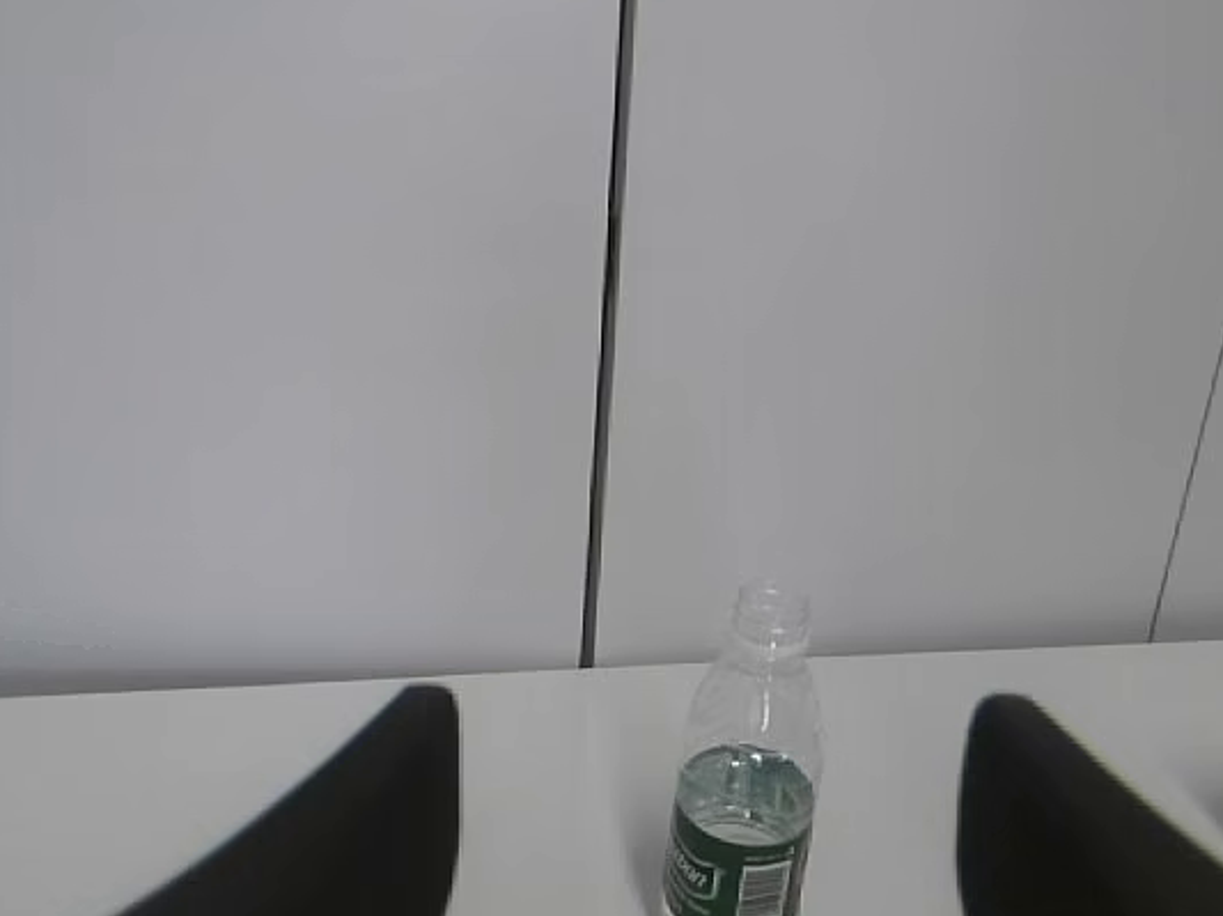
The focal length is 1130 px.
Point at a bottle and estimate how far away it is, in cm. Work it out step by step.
Location: (739, 836)
Endpoints: (678, 775), (814, 796)
Apparent span = sqrt((814 - 678)^2 + (796 - 775)^2) = 138 px
Real span: about 5.5 cm
Distance = focal length * real span / apparent span = 1130 * 5.5 / 138 = 45.0 cm
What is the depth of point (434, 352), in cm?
60.0
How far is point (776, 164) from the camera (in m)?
0.599
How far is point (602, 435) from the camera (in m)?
0.639
